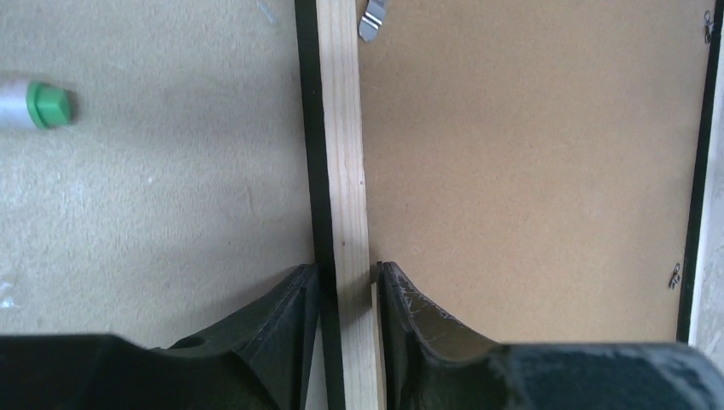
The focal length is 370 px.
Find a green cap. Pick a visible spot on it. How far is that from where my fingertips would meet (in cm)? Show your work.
Where the fingertips would meet: pixel (348, 270), depth ≈ 14.8 cm
Green cap: pixel (46, 98), depth ≈ 9.8 cm
Forward = object depth - fingertip depth = 9.8 - 14.8 = -5.0 cm
Right of the fingertips ≈ -7.9 cm
Down from the fingertips ≈ -5.5 cm
Distance = √(forward² + right² + down²) = √((-5.0)² + (-7.9)² + (-5.5)²) = 10.8 cm
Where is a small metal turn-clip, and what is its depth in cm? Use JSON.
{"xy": [373, 17], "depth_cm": 15.0}
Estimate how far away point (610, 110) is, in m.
0.246
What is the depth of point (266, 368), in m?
0.078
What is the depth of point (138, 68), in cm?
11.5
